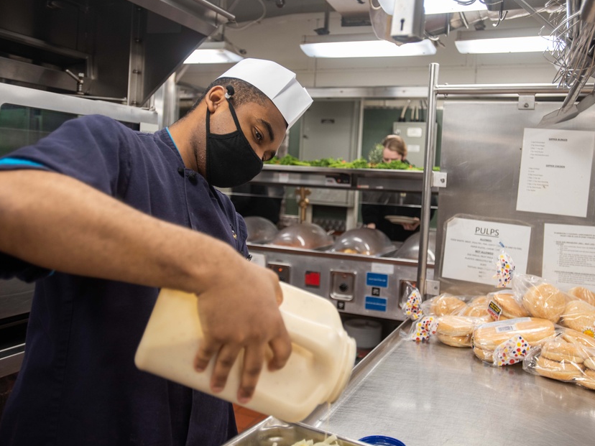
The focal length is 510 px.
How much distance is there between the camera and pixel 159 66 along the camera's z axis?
2.77 metres

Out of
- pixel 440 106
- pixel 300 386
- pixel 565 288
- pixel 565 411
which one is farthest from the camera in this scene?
pixel 440 106

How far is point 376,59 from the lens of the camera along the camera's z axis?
6.60 meters

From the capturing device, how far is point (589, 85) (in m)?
2.02

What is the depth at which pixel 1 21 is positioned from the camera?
2349 mm

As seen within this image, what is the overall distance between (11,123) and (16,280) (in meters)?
0.62

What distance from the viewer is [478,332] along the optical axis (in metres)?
1.76

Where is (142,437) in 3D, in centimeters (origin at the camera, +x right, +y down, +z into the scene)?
(-33, 46, 110)

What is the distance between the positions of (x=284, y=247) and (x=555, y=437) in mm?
2190

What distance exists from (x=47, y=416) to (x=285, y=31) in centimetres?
648

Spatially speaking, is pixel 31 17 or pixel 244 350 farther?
pixel 31 17

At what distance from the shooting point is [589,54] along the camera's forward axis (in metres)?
1.33

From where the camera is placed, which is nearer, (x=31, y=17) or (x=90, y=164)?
(x=90, y=164)

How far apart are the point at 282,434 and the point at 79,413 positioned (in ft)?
1.40

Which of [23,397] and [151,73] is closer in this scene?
[23,397]

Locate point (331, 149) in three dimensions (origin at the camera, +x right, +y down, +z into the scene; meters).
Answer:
(0.47, -1.00, 7.01)

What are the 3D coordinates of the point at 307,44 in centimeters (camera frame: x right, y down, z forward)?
(9, -165, 475)

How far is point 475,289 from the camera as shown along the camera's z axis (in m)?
2.14

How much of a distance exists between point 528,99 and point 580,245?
2.02 ft

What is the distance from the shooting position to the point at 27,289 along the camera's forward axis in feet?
6.90

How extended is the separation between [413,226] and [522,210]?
7.37ft

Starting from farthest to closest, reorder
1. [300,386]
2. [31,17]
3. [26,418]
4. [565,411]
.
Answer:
[31,17] > [565,411] > [26,418] > [300,386]

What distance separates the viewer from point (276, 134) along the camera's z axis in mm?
1406
